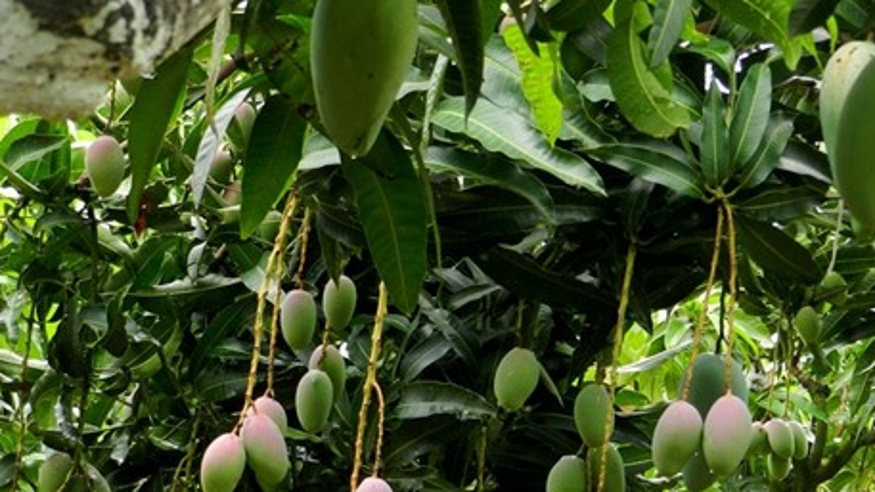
The straight-line distance between the surface at x=397, y=14 and the green leaf at x=154, y=121 is 0.36 m.
The straight-line distance between the surface at x=399, y=178 and the surface at x=726, y=180 is 0.42 m.
Between the green leaf at x=154, y=121 and the surface at x=726, y=180, the object deeper in the scene is the surface at x=726, y=180.
The estimated depth of the surface at x=399, y=178 from the camera is 1.44 m.
